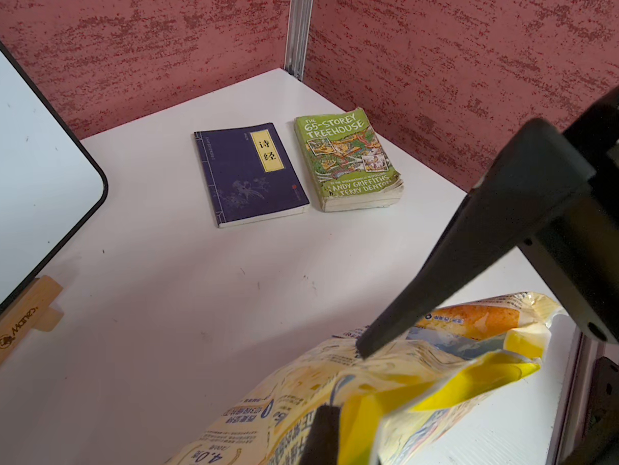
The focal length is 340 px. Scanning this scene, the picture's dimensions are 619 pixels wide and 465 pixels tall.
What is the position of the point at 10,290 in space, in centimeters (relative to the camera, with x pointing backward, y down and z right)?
(-32.5, 4.7, -25.9)

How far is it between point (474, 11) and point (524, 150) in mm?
572

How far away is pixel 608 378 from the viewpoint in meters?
0.410

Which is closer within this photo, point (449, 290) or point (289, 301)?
point (449, 290)

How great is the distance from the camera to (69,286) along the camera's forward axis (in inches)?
15.53

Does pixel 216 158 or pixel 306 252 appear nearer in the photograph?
pixel 306 252

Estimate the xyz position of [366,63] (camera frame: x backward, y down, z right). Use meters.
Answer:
(-0.693, -0.326, 0.120)

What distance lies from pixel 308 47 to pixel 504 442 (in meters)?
0.759

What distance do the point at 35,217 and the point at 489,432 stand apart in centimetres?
50.2

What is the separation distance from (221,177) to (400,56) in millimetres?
404

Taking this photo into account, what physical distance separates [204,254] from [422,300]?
15.05 inches

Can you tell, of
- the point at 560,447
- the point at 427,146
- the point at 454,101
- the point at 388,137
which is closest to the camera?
the point at 560,447

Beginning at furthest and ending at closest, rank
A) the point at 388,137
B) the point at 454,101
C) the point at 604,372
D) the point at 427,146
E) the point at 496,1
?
1. the point at 388,137
2. the point at 427,146
3. the point at 454,101
4. the point at 496,1
5. the point at 604,372

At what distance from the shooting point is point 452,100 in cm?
61.1

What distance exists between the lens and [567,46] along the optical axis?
1.516 feet

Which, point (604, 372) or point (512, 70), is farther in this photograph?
point (512, 70)

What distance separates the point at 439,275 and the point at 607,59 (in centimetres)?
56.5

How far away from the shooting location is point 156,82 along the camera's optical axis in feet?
1.920

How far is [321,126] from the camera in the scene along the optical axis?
1.980ft

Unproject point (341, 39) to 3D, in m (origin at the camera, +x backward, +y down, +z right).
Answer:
(-0.703, -0.378, 0.069)

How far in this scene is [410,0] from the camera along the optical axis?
1.892 ft

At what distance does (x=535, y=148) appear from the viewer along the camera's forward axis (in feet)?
0.276

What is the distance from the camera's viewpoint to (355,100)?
753 millimetres
